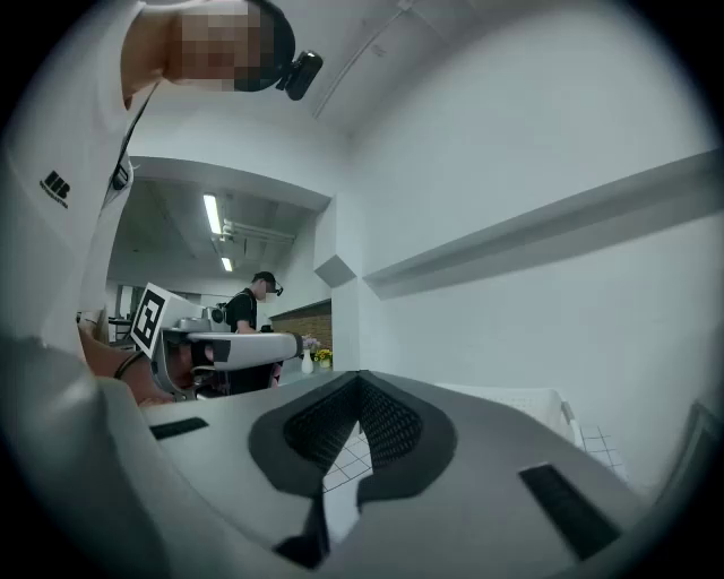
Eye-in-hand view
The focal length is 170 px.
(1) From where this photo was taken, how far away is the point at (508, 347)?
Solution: Estimated at 53.3 cm.
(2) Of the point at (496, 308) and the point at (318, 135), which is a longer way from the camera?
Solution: The point at (318, 135) sits farther back.
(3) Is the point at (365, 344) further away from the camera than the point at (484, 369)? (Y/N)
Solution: Y
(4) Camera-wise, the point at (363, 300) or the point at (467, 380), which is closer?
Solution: Looks like the point at (467, 380).
